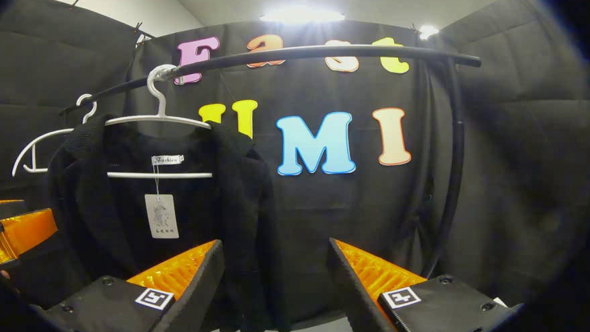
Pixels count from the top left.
The range from the camera to the surface at x=401, y=22 is 215.0 centimeters.
Measured point to point, the surface at x=401, y=22 and the surface at x=392, y=145 are 272.7 centimeters apart.
Measured from the camera, the surface at x=392, y=145 is 93.2 centimeters away.
The extra depth of the surface at x=346, y=12 over the surface at x=278, y=118 is 115.1 centimeters.
The estimated distance from the surface at x=346, y=12 to the surface at x=172, y=108 is 265.7 centimeters.
The vector from the surface at x=278, y=118 to the surface at x=362, y=170 has a length of 47.5 centimeters.
The distance from the camera to the surface at x=362, y=170 is 95.5 centimeters.
